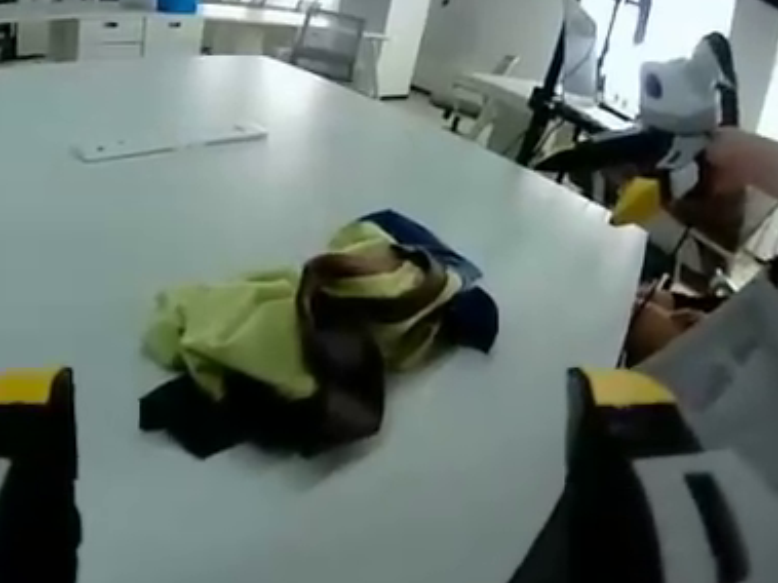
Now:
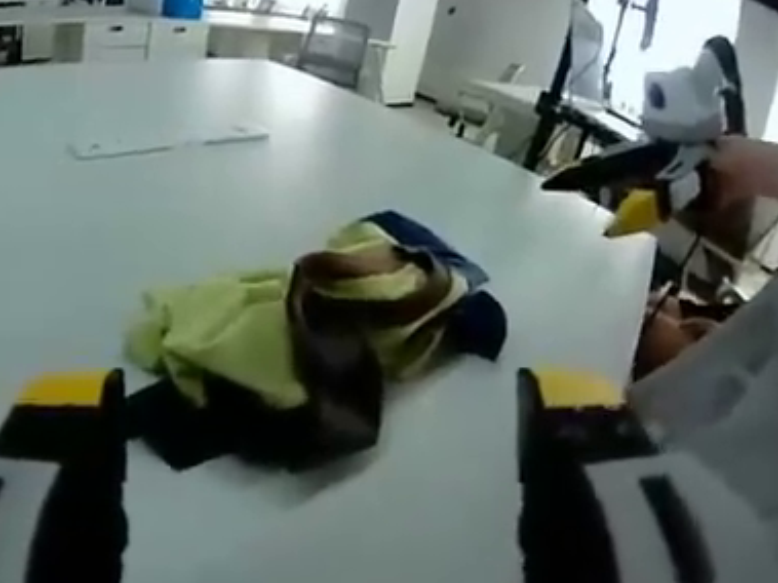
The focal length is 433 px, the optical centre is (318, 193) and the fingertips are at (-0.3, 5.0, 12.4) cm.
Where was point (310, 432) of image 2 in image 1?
[318, 422]
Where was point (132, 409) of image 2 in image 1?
[155, 404]
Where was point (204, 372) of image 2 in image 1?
[223, 368]
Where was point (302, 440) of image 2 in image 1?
[311, 429]
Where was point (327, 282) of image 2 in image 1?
[332, 281]
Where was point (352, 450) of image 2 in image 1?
[355, 438]
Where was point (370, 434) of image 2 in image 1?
[373, 422]
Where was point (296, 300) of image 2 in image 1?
[305, 299]
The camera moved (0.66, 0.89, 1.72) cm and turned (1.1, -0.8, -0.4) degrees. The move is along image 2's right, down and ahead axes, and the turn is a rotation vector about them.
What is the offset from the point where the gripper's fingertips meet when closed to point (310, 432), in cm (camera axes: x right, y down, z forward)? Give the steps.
Match in image 1: (318, 422)
Lens distortion: too large to triangulate
Depth by eye ~ 19.2 cm
Right of the camera ~ -0.4 cm
Down from the camera ~ 11.9 cm
Offset = (right, down, depth) - fingertips = (-0.4, 11.9, 19.2) - (-0.3, 5.0, 12.4) = (-0.1, 6.9, 6.8) cm
Between the fingers? no
